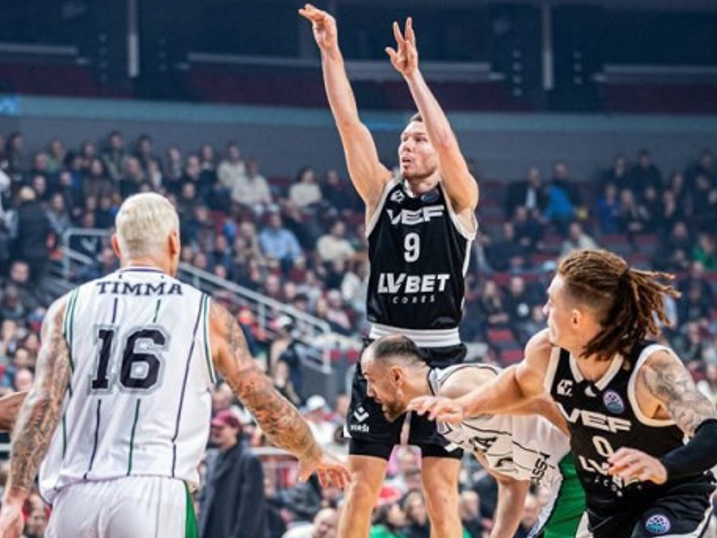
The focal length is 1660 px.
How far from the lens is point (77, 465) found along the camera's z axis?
6467mm

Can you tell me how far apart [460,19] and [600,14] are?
8.32 feet

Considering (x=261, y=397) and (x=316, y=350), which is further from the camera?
(x=316, y=350)

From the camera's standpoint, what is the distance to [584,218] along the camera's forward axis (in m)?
26.8

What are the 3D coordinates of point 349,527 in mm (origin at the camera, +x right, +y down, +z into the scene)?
(-51, 1399, 8970)

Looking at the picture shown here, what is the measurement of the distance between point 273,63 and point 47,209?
7.97 meters

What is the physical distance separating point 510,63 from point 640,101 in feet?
8.74

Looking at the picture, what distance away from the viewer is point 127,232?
6703 millimetres

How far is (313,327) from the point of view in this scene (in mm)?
22253

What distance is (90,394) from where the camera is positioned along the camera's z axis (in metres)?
6.51

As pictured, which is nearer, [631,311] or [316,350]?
[631,311]

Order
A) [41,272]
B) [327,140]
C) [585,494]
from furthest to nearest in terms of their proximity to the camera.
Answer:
[327,140]
[41,272]
[585,494]

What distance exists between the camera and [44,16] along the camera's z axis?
27.4m

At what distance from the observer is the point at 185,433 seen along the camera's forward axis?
6.59 meters

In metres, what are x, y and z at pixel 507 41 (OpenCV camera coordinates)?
(2.65, -4.04, 29.61)

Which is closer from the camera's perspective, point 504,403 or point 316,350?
point 504,403

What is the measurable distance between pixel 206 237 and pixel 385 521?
8805mm

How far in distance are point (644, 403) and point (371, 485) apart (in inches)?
91.2

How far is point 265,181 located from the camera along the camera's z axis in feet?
84.0

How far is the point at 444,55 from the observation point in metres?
30.1

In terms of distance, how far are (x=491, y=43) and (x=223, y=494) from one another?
17.4 metres

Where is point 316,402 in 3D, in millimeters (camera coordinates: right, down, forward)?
(-446, 1403, 17470)

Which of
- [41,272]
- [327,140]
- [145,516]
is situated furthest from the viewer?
[327,140]
